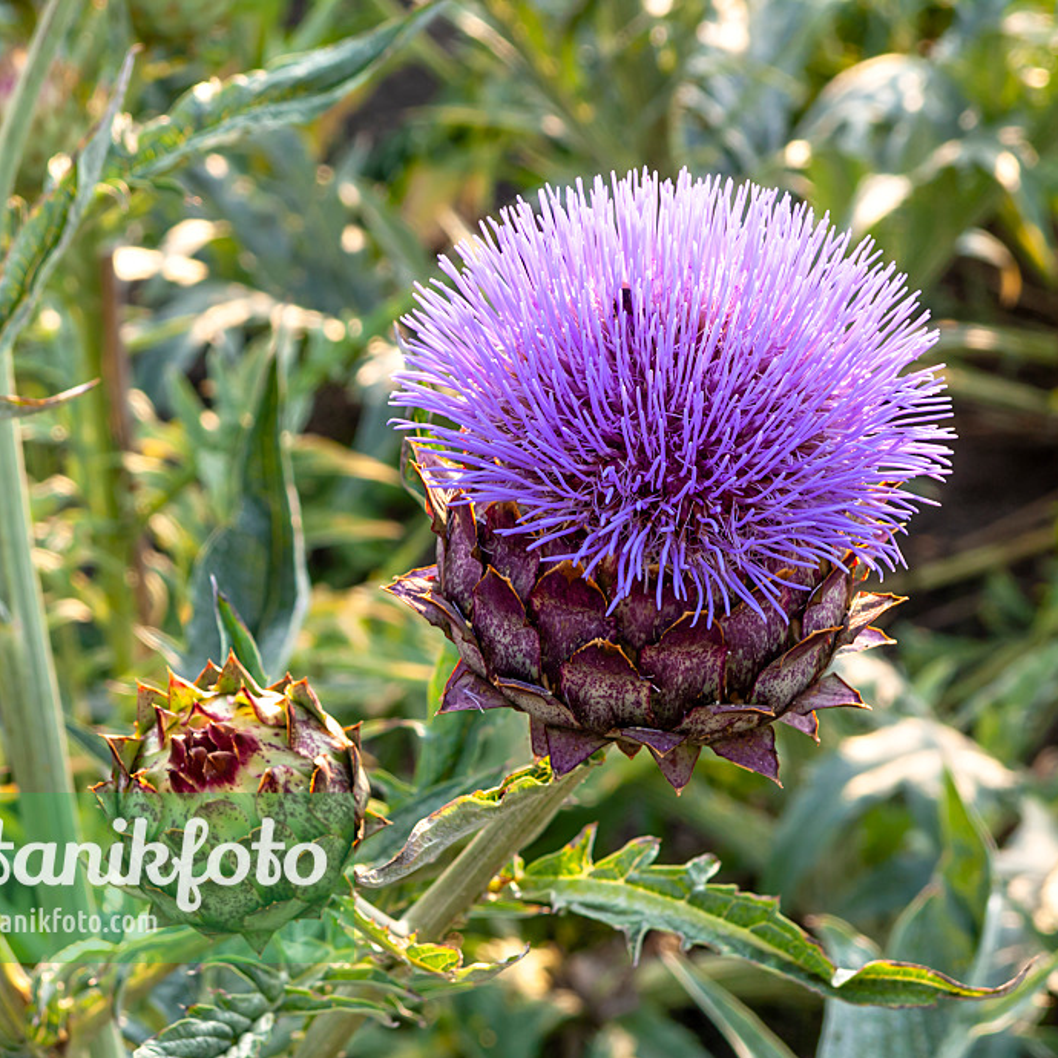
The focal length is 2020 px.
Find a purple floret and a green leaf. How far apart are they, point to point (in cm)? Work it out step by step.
Purple floret: pixel (680, 385), depth: about 41.8 cm
Green leaf: pixel (718, 920), depth: about 41.9 cm
Difference in the image plane: about 11.1 cm
Depth difference = 41.9 - 41.8 = 0.1 cm
Distance = sqrt(difference in the image plane^2 + depth difference^2) = sqrt(11.1^2 + 0.1^2) = 11.1 cm
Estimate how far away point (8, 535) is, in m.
0.484
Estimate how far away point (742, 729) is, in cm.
41.2
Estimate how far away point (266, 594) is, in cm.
50.6
